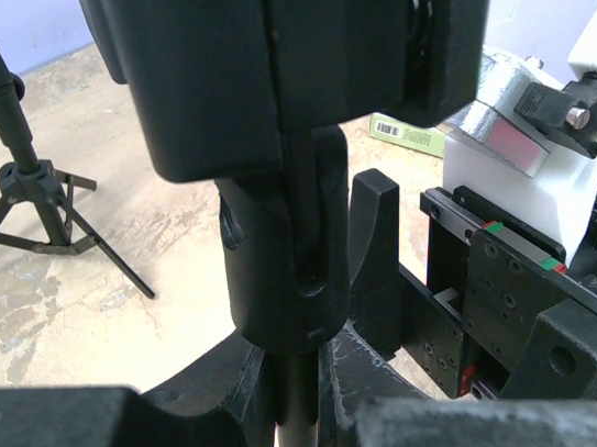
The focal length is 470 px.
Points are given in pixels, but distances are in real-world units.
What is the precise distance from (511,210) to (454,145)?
0.031m

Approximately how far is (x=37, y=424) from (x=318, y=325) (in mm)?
56

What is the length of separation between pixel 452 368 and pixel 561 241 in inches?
3.21

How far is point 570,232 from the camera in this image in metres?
0.146

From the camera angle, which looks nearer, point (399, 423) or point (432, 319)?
point (399, 423)

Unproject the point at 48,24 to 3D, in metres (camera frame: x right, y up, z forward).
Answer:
(-0.343, 0.275, 0.669)

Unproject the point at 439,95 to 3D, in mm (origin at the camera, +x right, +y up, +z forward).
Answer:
(19, 17, 61)

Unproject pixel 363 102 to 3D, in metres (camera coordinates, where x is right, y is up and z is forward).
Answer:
(0.008, 0.016, 0.061)

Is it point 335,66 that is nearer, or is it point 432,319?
point 335,66

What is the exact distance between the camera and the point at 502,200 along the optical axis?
16.0 centimetres

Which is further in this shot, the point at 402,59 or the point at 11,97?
the point at 11,97

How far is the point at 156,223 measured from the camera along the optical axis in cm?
44.9

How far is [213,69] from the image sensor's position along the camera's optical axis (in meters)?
0.053

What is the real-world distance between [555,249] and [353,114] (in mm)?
118

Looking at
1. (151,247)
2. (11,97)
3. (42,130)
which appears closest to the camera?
(11,97)

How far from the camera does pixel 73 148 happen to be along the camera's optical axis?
0.520m

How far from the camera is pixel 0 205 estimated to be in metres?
0.352

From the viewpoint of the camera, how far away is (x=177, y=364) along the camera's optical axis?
1.147ft

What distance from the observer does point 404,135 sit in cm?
55.2

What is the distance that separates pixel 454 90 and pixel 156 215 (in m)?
0.422

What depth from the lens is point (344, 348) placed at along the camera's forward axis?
0.099 m

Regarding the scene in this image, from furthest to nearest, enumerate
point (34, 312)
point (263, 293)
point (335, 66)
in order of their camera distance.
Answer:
point (34, 312) > point (263, 293) > point (335, 66)

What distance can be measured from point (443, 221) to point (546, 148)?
5.4cm
